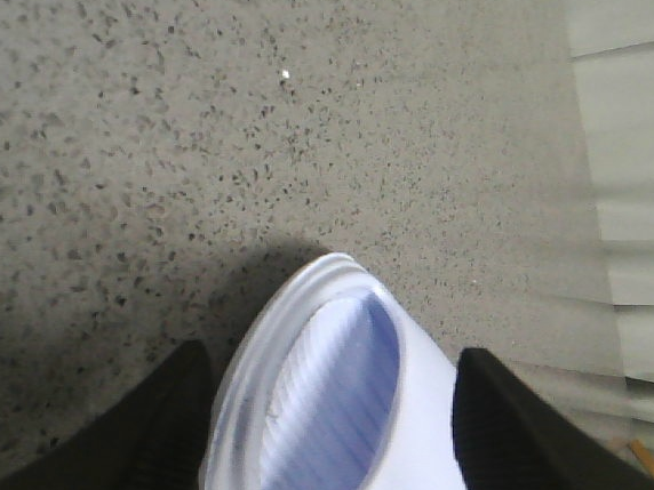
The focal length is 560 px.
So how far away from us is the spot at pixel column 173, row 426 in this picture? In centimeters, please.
Roughly 8.5 centimeters from the viewpoint.
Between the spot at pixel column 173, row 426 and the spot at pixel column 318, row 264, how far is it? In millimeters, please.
It comes to 93 millimeters.
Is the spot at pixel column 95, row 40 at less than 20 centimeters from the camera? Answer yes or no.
Yes.
